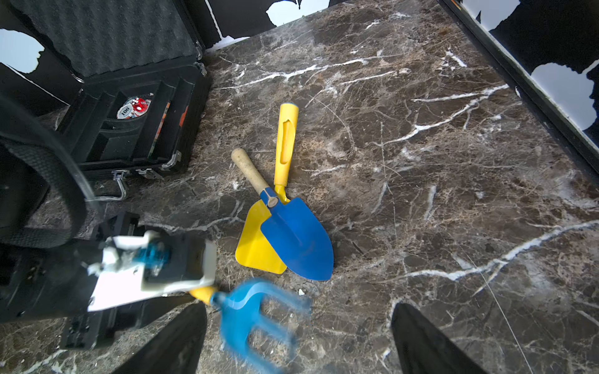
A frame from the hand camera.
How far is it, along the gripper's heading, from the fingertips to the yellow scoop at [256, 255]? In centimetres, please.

13.5 cm forward.

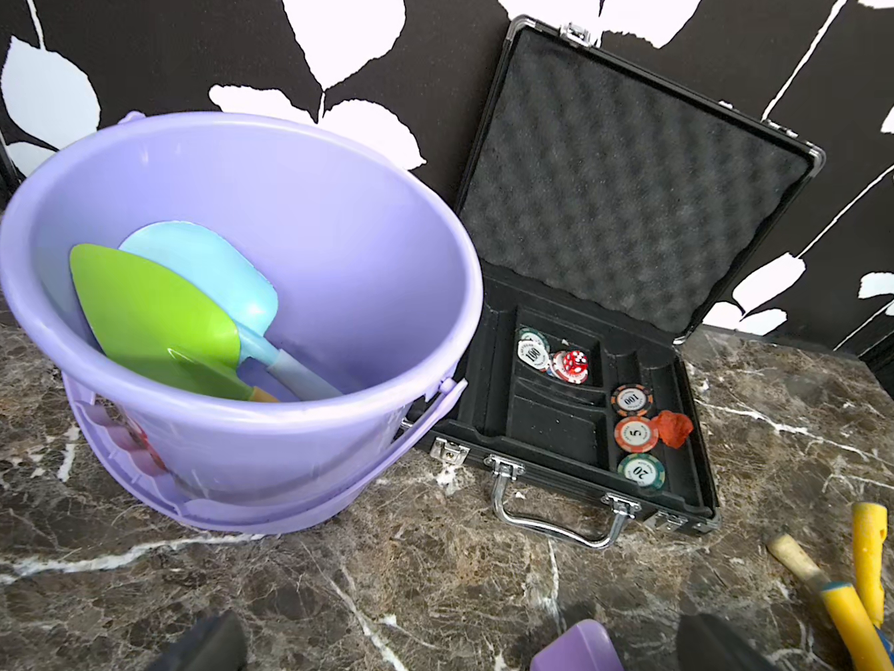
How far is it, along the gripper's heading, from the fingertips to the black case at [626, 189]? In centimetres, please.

40.6 cm forward.

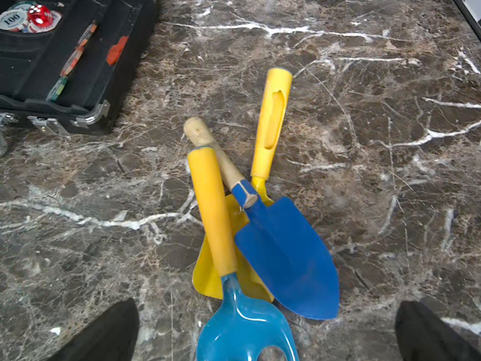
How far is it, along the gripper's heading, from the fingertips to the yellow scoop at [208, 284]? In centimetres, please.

8.9 cm forward.

